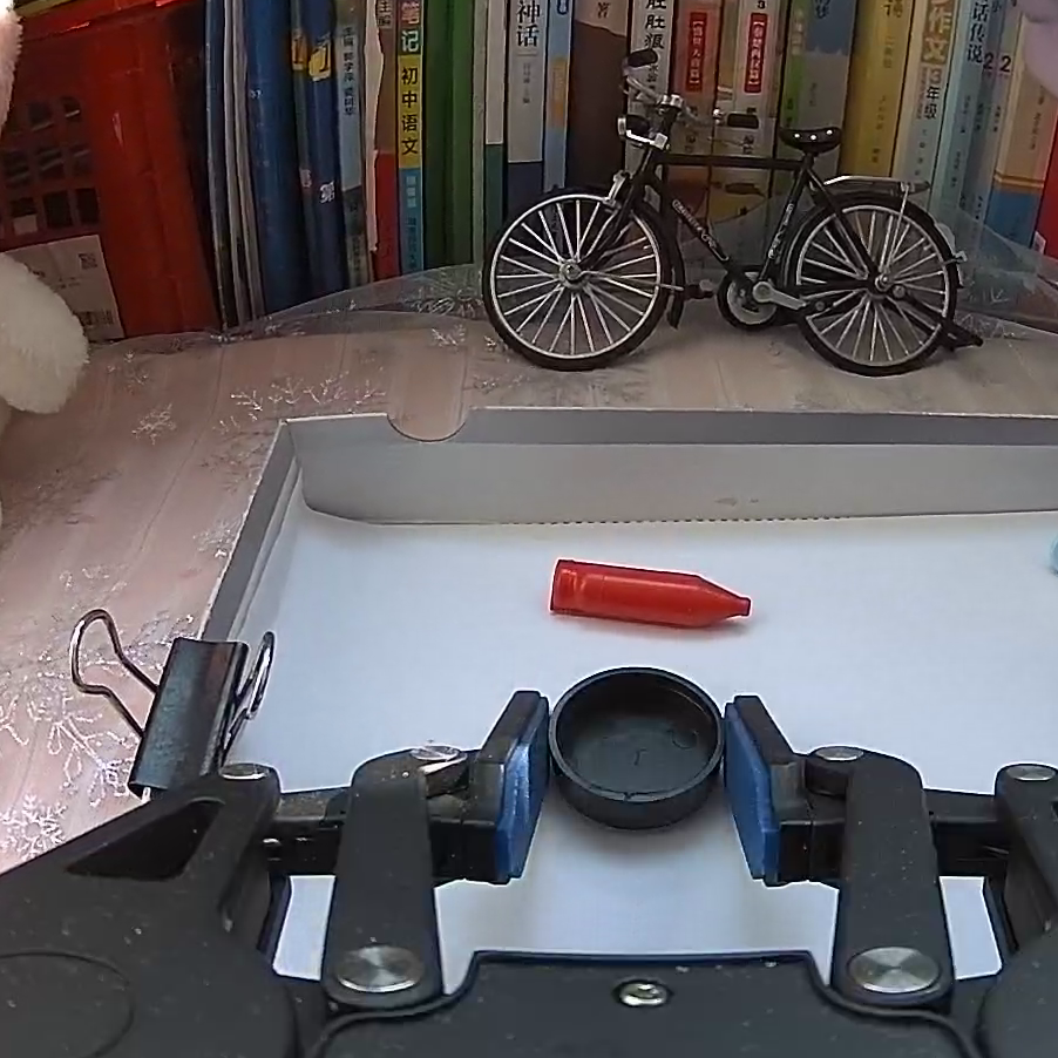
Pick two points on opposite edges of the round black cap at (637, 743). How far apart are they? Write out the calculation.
Physical size ~ 3.2 cm
Endpoints: (637, 667), (637, 831)
Apparent size = 831 - 667 = 164 px
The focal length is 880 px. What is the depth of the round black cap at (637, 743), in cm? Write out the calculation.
Distance = focal length * physical size / apparent size = 880 * 3.2 / 164 = 17.2 cm
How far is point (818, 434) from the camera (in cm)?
22.4
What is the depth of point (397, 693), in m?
0.179
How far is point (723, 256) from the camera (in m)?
0.312
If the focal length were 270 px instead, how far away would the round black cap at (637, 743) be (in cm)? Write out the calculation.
Distance = focal length * physical size / apparent size = 270 * 3.2 / 164 = 5.3 cm
